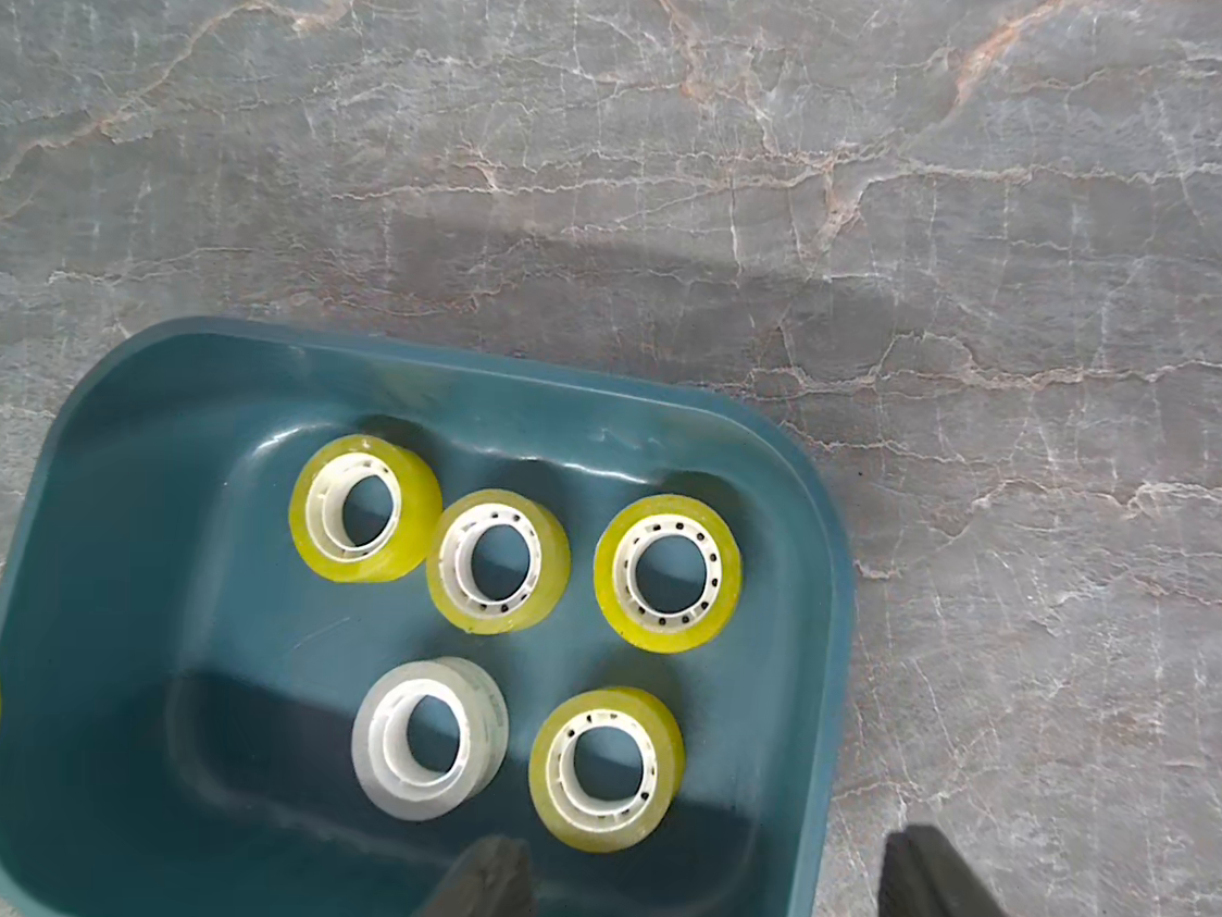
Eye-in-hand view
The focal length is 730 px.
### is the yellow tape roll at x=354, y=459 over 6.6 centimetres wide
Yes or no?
no

